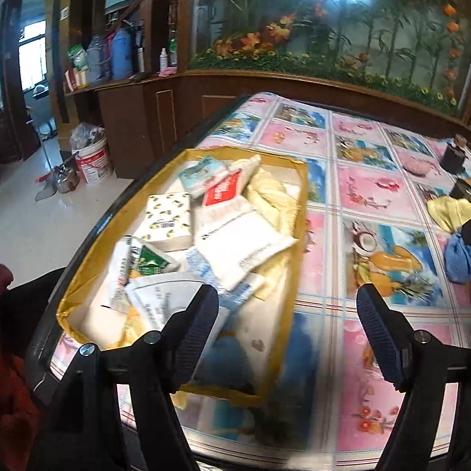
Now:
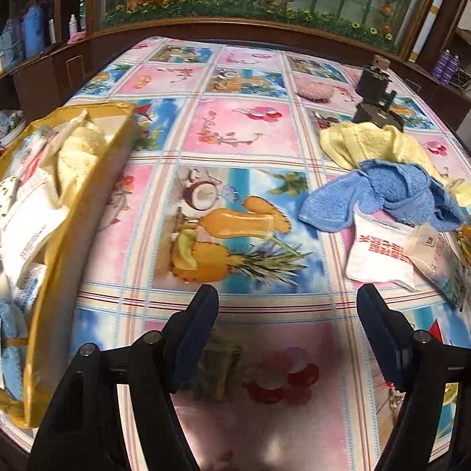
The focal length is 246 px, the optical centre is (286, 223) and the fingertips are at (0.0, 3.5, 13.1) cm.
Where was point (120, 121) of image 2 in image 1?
[292, 173]
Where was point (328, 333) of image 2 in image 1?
[448, 330]
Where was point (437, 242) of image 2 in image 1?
out of view
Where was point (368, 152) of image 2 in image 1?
[463, 220]
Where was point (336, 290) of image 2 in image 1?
[449, 305]
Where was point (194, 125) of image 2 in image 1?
[342, 187]
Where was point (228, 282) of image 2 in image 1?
[393, 297]
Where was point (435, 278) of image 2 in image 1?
out of view
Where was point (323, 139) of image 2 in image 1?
[431, 208]
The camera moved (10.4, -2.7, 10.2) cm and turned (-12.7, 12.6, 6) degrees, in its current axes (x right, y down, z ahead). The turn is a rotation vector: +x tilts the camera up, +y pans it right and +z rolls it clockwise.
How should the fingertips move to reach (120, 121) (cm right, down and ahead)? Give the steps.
In image 1: (292, 173)
Lens distortion: too large to triangulate
Depth ≈ 20.6 cm
Right of the camera ≈ -18.3 cm
Down from the camera ≈ -11.2 cm
From the fingertips = (right, down, depth) - fingertips = (-18.3, -11.2, 20.6) - (0.0, 3.5, 13.1) = (-18.3, -14.7, 7.5) cm
Between the fingers? no
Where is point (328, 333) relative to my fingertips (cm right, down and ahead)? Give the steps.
In image 1: (448, 330)
Lens distortion: too large to triangulate
Depth ≈ 15.6 cm
Right of the camera ≈ 2.9 cm
Down from the camera ≈ 7.6 cm
From the fingertips = (right, down, depth) - fingertips = (2.9, 7.6, 15.6) - (0.0, 3.5, 13.1) = (2.9, 4.1, 2.5) cm
Between the fingers? no
